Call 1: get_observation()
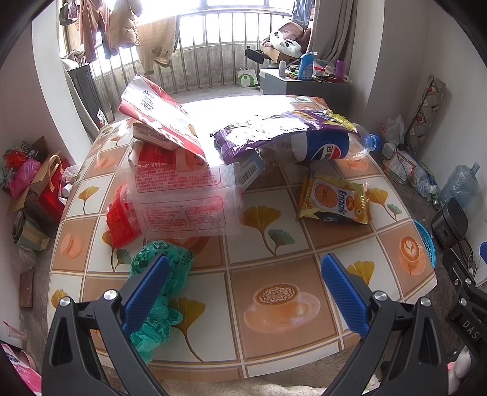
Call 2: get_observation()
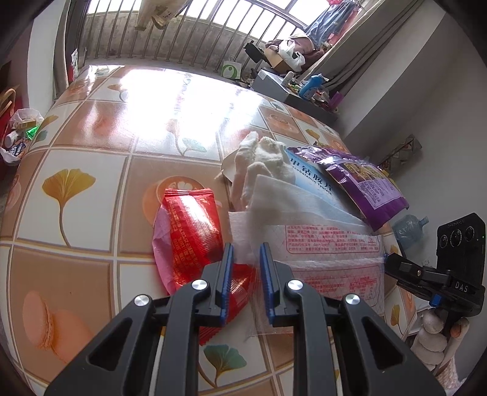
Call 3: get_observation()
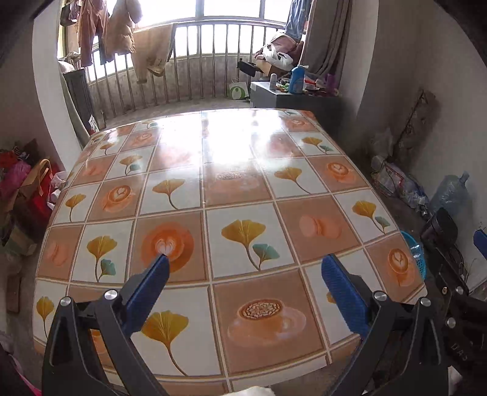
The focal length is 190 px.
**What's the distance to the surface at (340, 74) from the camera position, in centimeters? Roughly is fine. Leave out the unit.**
100

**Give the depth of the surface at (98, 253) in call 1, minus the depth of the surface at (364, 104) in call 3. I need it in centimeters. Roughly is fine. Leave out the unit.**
-76

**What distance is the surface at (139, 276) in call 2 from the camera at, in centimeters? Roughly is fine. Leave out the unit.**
9

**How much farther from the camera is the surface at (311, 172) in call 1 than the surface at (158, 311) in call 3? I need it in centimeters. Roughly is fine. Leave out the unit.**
10

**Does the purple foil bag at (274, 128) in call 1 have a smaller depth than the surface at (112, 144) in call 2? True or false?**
False.

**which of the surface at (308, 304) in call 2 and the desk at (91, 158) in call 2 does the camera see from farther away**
desk at (91, 158) in call 2

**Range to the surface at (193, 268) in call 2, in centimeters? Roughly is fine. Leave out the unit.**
10

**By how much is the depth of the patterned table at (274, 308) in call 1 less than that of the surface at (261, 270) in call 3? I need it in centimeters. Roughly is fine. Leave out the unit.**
3

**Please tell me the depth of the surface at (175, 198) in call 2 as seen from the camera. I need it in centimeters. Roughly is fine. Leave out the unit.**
12

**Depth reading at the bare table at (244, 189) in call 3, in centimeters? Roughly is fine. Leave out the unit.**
25

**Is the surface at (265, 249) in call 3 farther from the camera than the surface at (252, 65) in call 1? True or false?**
False.

